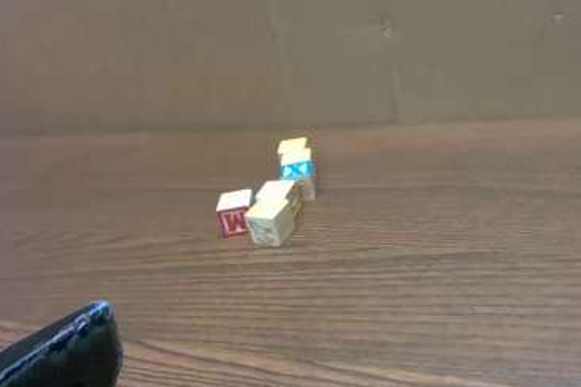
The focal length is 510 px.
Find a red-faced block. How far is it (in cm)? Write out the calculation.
Location: (236, 201)
Opposite edges: (234, 191), (234, 236)
Apparent span = 236 − 191 = 45 px
Real span ≈ 4.1 cm
Distance = focal length × real span / apparent span = 510 × 4.1 / 45 = 46.5 cm
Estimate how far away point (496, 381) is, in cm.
29.3
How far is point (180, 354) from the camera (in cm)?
35.1
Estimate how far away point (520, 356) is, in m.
0.306
